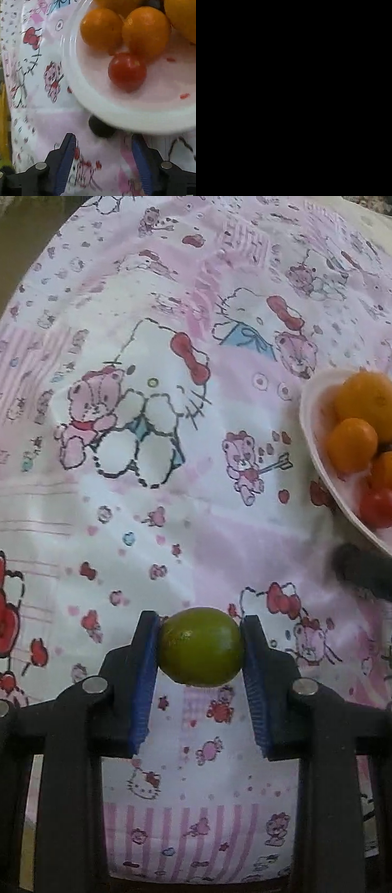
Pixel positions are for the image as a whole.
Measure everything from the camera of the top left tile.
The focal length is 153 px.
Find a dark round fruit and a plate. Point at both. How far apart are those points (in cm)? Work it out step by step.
Dark round fruit: at (101, 128), depth ≈ 13.1 cm
Plate: at (159, 116), depth ≈ 9.6 cm
Offset across the image ≈ 4.1 cm
Depth offset = 13.1 - 9.6 = 3.5 cm
Distance = √(offset across the image² + depth offset²) = √(4.1² + 3.5²) = 5.4 cm
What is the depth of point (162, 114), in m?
0.096
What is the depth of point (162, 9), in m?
0.112
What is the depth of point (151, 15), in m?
0.094
